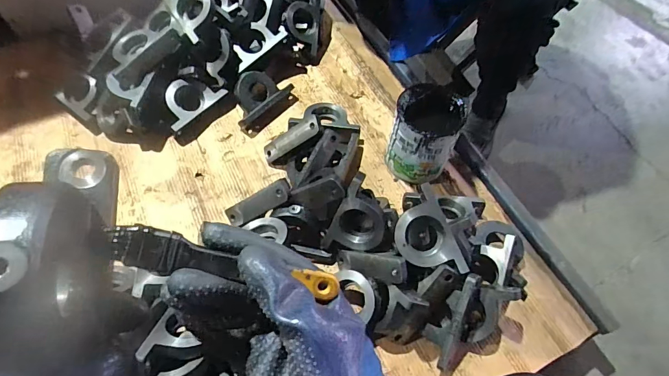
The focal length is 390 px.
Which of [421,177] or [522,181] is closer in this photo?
[421,177]

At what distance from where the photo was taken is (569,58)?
1.237 m

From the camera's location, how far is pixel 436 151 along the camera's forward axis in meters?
0.718

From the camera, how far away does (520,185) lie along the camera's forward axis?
0.991 metres

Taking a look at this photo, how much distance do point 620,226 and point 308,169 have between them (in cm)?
83.9

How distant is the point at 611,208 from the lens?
1.000 metres

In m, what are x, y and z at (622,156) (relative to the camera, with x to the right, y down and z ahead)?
(0.759, -0.083, 1.039)

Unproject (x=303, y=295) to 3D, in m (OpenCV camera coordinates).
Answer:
(-0.017, 0.060, 0.219)

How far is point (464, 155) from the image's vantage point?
87.4 centimetres

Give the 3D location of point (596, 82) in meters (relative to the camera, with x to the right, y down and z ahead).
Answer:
(0.784, -0.318, 1.180)

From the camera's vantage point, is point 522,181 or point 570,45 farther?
point 570,45

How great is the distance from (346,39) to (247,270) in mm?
937

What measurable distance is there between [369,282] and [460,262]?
14.4cm

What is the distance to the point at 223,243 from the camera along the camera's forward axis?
0.231m

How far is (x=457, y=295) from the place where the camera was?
60.9 centimetres

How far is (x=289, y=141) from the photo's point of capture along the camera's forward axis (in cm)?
78.0

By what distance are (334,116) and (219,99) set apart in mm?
260

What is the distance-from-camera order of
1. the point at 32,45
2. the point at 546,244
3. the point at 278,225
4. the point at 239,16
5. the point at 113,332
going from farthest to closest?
1. the point at 32,45
2. the point at 239,16
3. the point at 546,244
4. the point at 278,225
5. the point at 113,332

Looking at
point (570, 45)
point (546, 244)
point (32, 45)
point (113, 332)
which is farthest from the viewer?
point (570, 45)

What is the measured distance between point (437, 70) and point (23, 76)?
3.538ft

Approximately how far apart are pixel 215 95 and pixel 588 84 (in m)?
1.065

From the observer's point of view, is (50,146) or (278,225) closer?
(278,225)

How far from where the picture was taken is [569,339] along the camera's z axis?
0.677 meters
